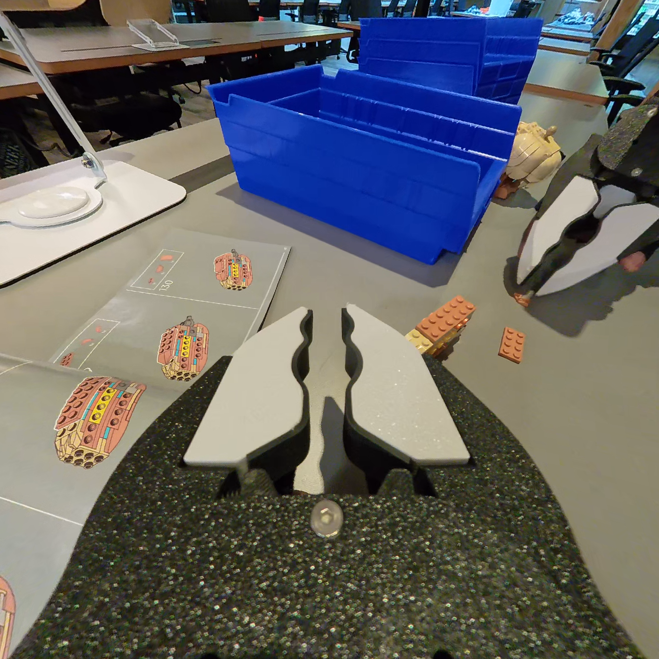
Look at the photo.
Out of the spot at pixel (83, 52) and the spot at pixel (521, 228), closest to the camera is the spot at pixel (521, 228).
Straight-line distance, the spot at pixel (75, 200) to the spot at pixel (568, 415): 0.50 m.
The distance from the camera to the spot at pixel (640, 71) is 3.61 m.
